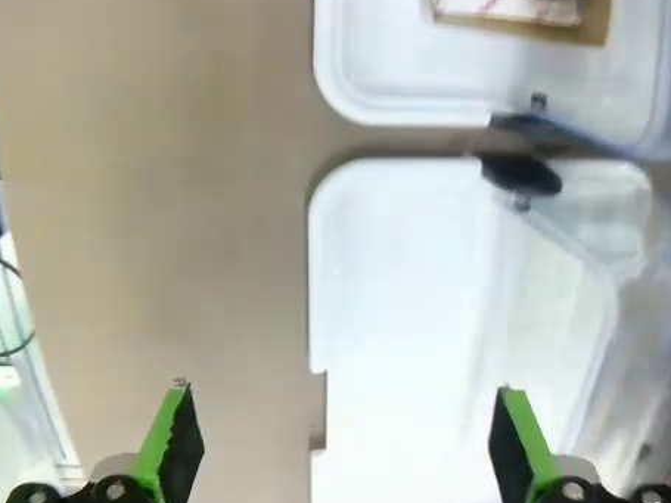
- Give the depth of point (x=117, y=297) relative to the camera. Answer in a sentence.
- The depth at point (x=117, y=297) is 412mm.
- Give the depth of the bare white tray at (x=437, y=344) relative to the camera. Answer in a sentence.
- The depth at the bare white tray at (x=437, y=344) is 469mm.
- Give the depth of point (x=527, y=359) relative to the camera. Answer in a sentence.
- The depth at point (x=527, y=359) is 496mm.
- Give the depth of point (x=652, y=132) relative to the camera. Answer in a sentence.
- The depth at point (x=652, y=132) is 400mm.
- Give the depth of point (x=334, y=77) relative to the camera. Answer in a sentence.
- The depth at point (x=334, y=77) is 344mm.
